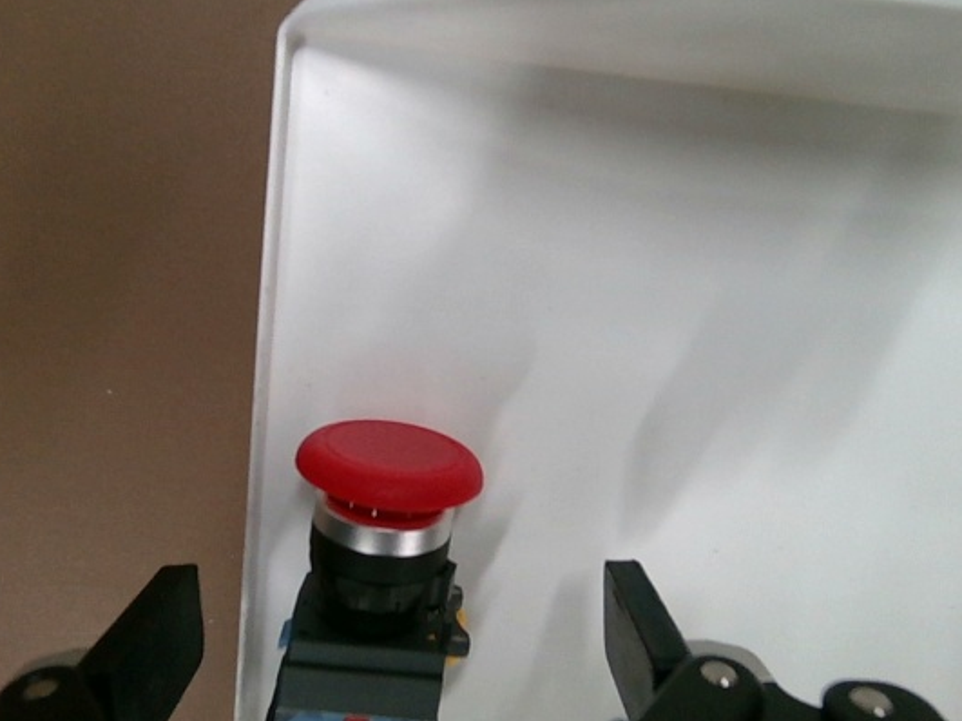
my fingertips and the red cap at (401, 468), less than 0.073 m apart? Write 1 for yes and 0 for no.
1

